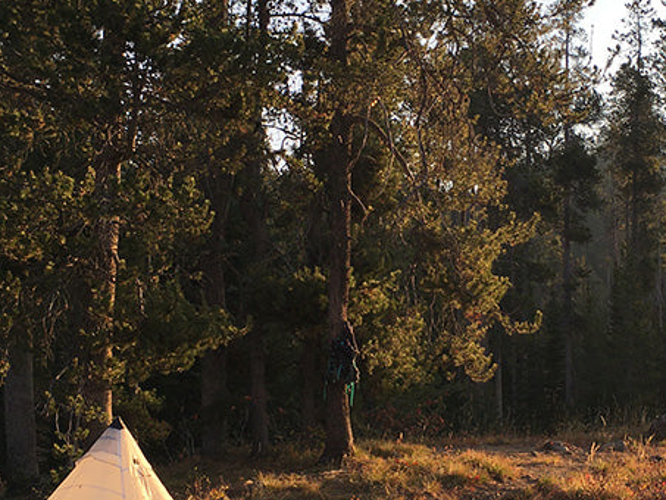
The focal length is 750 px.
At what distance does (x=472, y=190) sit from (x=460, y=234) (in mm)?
754

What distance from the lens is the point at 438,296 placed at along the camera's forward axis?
42.0ft

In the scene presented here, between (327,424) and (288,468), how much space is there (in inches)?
38.1

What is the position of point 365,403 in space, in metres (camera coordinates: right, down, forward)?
(0.92, 4.03, 19.86)

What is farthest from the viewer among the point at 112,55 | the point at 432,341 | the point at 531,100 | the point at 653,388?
the point at 653,388

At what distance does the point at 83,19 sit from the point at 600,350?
1306 inches

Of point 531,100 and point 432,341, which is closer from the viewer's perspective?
point 531,100

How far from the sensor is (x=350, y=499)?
36.1 ft

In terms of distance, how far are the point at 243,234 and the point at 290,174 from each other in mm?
2501

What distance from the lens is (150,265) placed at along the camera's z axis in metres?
11.4

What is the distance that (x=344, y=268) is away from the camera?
1289 cm

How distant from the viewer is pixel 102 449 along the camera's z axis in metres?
7.03

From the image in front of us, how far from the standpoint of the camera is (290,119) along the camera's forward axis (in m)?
12.3

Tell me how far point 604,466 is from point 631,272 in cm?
3030

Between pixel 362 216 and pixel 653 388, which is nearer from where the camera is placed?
pixel 362 216

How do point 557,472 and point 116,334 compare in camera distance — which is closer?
point 116,334

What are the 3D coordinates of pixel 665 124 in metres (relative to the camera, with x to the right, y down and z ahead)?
(16.26, -6.16, 34.87)

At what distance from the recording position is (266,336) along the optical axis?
1512cm

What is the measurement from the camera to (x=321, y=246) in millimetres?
15161

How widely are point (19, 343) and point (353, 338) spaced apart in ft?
15.8

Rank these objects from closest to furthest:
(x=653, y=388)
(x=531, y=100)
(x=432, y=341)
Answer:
(x=531, y=100), (x=432, y=341), (x=653, y=388)

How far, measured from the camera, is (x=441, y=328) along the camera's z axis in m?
13.1

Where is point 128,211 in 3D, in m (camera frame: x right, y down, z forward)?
(-2.39, -0.47, 9.50)
